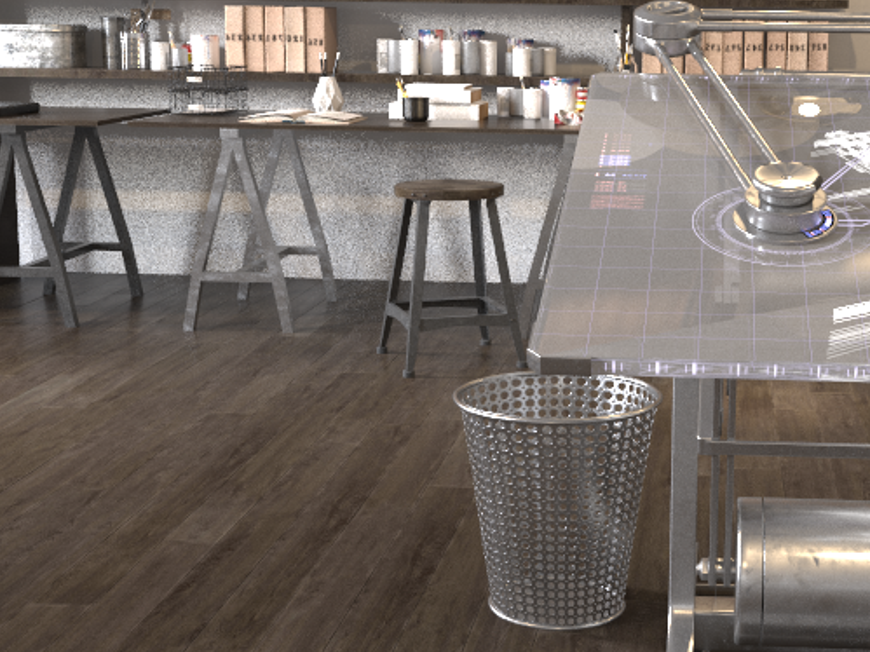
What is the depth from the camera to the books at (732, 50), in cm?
533.7
